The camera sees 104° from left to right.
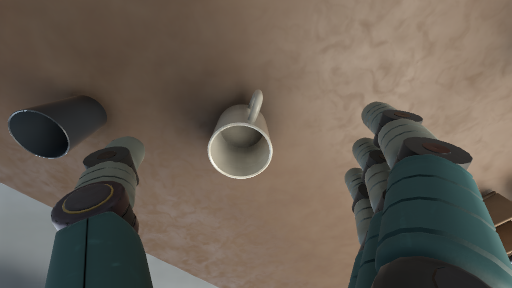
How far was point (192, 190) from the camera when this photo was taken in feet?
1.393

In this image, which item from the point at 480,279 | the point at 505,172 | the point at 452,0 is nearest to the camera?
the point at 480,279

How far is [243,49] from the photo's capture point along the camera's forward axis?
0.990ft

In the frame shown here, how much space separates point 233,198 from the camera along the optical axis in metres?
0.438

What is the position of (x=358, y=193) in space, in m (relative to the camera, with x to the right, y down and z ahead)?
(0.094, 0.046, 0.186)

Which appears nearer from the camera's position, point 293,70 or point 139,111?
point 293,70

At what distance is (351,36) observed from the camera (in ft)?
0.977

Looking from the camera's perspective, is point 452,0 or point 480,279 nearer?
point 480,279

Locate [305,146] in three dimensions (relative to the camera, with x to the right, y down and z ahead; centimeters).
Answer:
(9.4, 0.5, 38.3)

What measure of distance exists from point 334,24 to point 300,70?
7.6 centimetres

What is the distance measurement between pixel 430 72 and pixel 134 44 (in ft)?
1.510

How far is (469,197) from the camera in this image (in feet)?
0.236

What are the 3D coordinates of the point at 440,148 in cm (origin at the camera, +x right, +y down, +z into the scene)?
(9.3, 0.2, 10.2)

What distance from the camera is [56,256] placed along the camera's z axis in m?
0.088

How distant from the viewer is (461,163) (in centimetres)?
9.1

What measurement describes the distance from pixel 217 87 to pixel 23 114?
253 millimetres

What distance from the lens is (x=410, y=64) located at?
1.045 feet

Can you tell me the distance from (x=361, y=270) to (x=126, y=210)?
0.435ft

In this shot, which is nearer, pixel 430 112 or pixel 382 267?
pixel 382 267

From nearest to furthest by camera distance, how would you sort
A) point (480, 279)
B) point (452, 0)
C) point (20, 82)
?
1. point (480, 279)
2. point (452, 0)
3. point (20, 82)

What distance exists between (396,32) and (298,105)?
0.567 ft

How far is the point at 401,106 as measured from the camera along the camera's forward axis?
351 millimetres

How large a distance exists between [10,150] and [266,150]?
46.8cm
